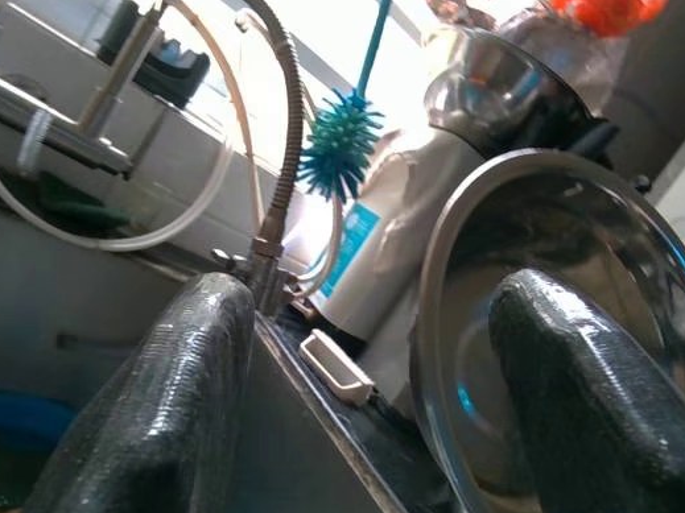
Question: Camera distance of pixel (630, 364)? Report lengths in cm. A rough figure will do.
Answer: 7 centimeters

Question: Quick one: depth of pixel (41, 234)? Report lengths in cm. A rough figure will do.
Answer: 43 centimeters

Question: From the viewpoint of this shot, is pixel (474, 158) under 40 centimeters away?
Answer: No

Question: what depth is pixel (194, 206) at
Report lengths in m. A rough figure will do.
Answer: 0.52 meters

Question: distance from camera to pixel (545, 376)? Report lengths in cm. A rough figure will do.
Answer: 8 centimeters

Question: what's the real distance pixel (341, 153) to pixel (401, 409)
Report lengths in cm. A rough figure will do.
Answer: 24 centimeters

